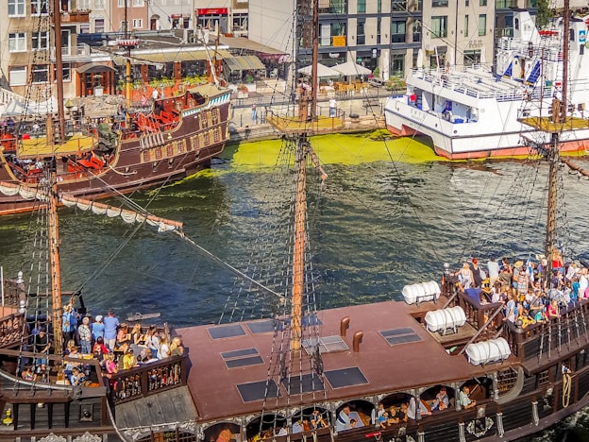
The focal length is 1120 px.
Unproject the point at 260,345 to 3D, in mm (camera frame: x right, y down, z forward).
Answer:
(-983, 3655, 33185)

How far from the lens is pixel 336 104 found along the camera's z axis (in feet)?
241

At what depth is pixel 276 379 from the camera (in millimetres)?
30808

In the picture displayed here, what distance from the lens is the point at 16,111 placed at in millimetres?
61211

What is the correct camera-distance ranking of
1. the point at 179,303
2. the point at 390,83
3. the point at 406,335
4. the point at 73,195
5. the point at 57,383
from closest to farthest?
the point at 57,383, the point at 406,335, the point at 179,303, the point at 73,195, the point at 390,83

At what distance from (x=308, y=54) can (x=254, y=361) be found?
50.1 m

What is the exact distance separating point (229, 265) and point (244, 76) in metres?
34.8

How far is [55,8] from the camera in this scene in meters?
47.9

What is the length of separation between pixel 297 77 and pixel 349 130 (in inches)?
300

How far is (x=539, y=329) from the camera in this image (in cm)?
3343

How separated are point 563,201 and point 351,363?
2711 centimetres

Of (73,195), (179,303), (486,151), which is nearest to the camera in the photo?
(179,303)

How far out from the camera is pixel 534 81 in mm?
68356

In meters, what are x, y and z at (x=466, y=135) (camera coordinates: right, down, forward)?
(10.09, -5.00, 65.29)

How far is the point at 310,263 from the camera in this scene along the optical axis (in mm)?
39960

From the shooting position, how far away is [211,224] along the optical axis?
52.4m

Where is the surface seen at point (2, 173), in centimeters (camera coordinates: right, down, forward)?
(-1376, -225, 5329)

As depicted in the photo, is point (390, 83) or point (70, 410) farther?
point (390, 83)

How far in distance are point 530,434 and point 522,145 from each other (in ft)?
119

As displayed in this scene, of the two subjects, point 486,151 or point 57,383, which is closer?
point 57,383

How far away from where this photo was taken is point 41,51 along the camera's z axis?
69560mm

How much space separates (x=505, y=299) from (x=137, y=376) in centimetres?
1180

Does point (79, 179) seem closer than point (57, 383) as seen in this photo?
No
